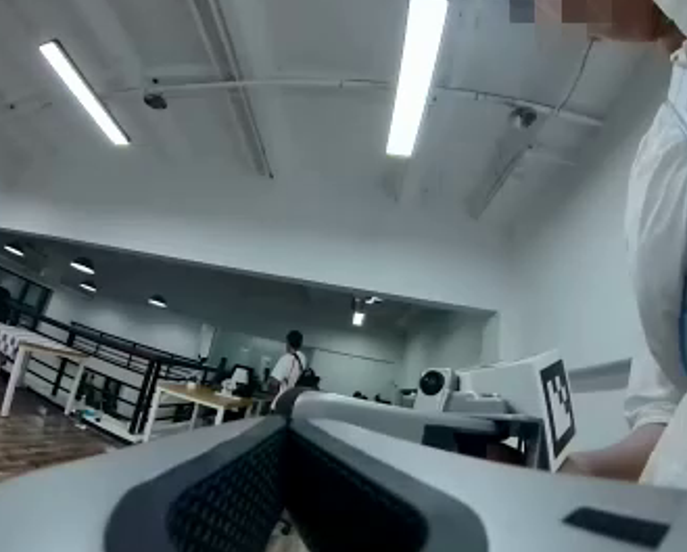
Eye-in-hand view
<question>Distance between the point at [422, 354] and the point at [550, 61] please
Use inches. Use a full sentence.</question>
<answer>The direct distance between the point at [422, 354] and the point at [550, 61] works out to 168.3 in.</answer>
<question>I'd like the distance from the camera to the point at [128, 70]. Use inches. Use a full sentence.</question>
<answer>The point at [128, 70] is at a depth of 92.0 in.</answer>
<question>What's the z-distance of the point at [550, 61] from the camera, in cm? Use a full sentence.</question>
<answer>The range from the camera to the point at [550, 61] is 181.4 cm.</answer>
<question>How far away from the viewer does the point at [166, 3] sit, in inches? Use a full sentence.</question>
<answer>The point at [166, 3] lies at roughly 70.0 in from the camera.</answer>
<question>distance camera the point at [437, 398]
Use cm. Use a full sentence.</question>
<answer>In this image, the depth of the point at [437, 398] is roughly 19.8 cm.</answer>
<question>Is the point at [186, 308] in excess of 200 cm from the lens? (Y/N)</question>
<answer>Y</answer>
